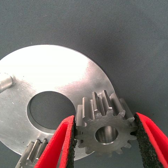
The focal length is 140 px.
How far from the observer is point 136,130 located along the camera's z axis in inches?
3.38

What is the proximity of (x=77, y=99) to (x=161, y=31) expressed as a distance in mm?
100

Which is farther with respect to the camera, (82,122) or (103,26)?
(103,26)

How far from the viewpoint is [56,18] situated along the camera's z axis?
0.118 m

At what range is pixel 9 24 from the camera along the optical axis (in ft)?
0.394

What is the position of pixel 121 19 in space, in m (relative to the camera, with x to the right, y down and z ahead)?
(0.033, -0.057, 0.116)

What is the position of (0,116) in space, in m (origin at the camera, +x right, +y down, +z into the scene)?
(-0.086, 0.034, 0.141)

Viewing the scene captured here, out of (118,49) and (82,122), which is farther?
(118,49)

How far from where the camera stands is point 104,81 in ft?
0.422

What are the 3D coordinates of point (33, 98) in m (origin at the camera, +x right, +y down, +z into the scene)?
(-0.051, 0.015, 0.141)

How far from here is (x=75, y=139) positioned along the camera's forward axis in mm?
88

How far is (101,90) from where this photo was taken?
0.431 ft

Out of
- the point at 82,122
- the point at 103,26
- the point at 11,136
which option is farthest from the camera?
the point at 11,136

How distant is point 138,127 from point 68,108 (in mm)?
79

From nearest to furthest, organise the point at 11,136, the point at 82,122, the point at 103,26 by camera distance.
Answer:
the point at 82,122 → the point at 103,26 → the point at 11,136

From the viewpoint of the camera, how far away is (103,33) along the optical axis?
0.120 metres

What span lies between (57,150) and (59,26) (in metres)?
0.098

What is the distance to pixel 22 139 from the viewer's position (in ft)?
0.492

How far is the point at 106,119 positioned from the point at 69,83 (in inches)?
2.37

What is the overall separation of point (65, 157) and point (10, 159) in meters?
0.146

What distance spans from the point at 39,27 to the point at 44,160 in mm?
105

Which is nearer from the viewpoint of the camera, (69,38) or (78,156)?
(69,38)

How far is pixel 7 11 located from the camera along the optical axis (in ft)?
0.384
